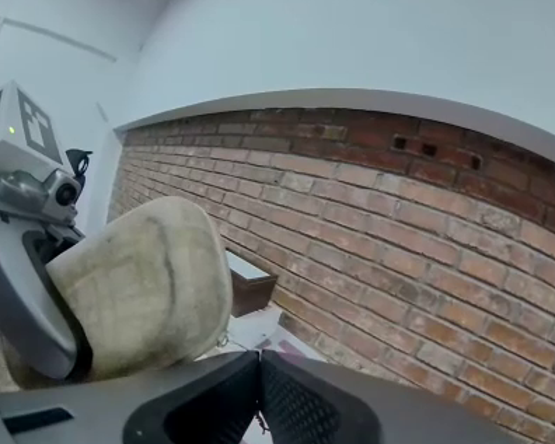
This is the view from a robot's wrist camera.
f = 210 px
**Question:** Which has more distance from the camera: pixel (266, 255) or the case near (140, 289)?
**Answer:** That's pixel (266, 255).

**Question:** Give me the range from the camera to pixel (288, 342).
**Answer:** It's about 55.0 cm away.

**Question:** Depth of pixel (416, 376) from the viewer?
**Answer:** Somewhere near 39.1 cm.

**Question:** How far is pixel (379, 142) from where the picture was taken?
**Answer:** Roughly 54.8 cm from the viewpoint.

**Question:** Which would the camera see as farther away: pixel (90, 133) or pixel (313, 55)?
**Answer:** The farther one is pixel (90, 133).

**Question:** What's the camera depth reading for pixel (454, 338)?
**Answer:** 36.9 cm from the camera.

